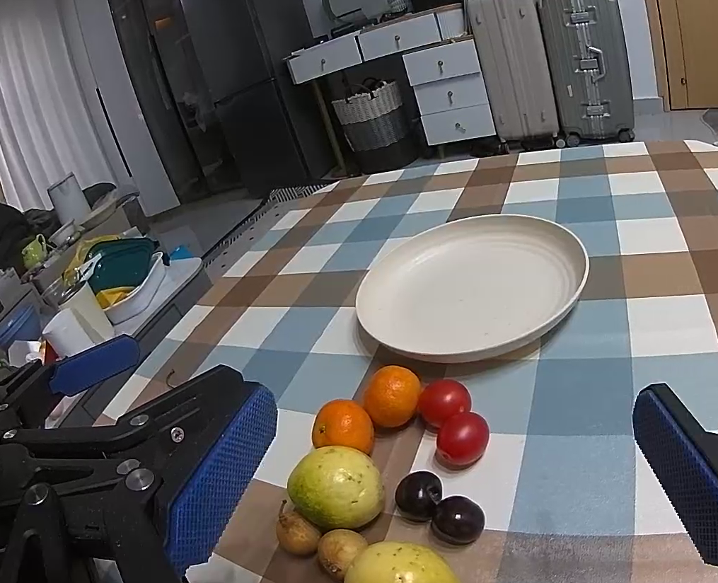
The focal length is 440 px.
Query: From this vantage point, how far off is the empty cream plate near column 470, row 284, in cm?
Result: 37.6 cm
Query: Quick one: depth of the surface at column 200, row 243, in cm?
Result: 242.9 cm
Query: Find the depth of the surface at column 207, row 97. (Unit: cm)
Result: 253.4 cm
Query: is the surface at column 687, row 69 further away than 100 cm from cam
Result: yes
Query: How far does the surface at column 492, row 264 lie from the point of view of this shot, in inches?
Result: 15.2 in
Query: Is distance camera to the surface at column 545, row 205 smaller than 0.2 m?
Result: no
